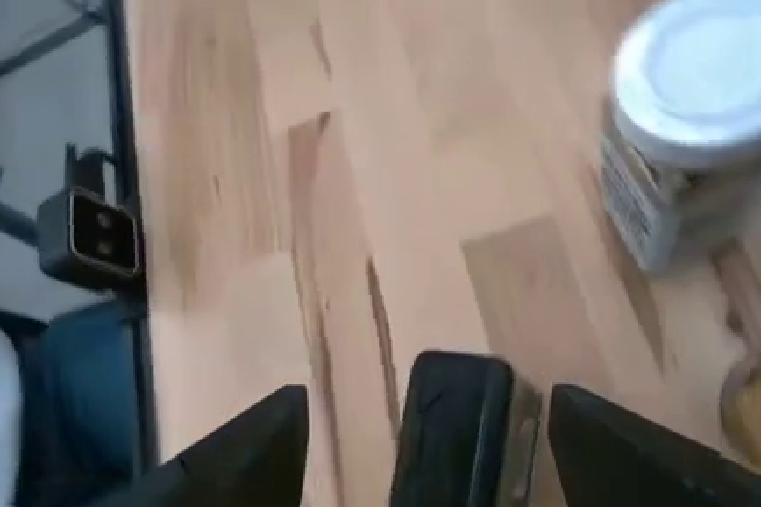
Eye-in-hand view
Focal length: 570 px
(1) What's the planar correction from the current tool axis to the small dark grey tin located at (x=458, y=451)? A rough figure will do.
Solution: 11 mm right; 40 mm down
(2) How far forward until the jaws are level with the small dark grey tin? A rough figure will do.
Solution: 46 mm
